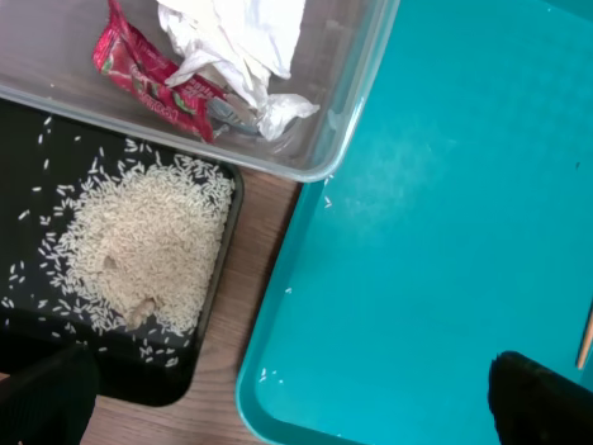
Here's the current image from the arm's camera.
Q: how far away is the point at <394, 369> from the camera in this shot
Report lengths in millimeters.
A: 344
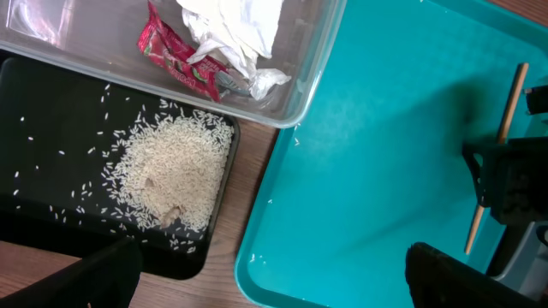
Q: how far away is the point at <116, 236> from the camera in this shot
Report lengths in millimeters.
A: 320
